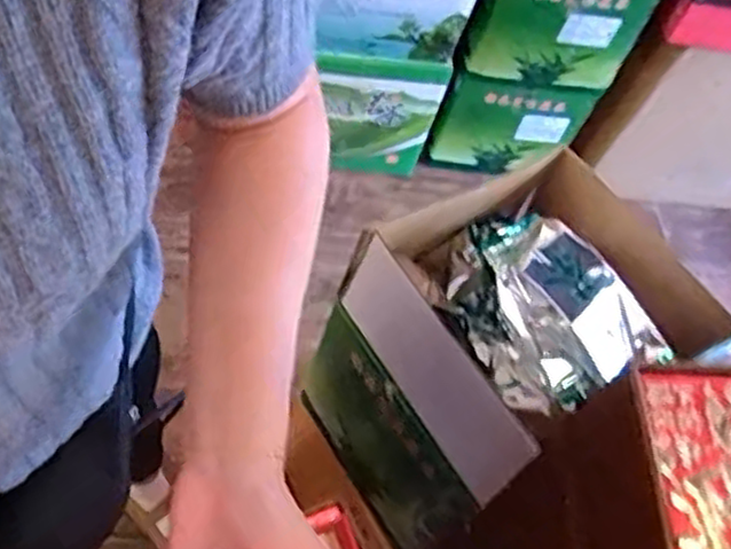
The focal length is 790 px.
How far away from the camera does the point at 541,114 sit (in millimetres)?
1680

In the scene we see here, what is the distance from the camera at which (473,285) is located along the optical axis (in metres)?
0.888

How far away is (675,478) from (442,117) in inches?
52.62

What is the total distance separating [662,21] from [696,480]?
1264mm

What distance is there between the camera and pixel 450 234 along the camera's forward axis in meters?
0.943

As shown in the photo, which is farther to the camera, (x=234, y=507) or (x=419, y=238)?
(x=419, y=238)

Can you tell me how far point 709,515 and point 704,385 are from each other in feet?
0.239

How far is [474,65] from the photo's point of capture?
5.253ft

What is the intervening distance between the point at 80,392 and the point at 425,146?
1420mm

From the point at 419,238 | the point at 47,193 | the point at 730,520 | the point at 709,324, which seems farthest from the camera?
the point at 419,238

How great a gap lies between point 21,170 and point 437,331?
1.889 feet

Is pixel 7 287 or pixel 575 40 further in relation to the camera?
pixel 575 40

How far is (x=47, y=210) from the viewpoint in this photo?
0.812 ft

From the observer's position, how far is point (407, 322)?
80.7 cm

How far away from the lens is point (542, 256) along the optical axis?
2.685ft

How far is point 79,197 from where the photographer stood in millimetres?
255

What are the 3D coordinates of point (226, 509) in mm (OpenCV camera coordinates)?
(-70, 120, 392)

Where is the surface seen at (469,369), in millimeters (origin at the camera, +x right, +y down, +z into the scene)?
(93, 89, 756)

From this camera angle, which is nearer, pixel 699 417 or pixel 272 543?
pixel 272 543

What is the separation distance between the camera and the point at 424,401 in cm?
82.6

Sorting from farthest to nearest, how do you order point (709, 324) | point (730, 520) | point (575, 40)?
point (575, 40) > point (709, 324) > point (730, 520)

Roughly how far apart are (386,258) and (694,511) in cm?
41.6

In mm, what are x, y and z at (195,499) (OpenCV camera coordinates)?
(-88, 117, 399)
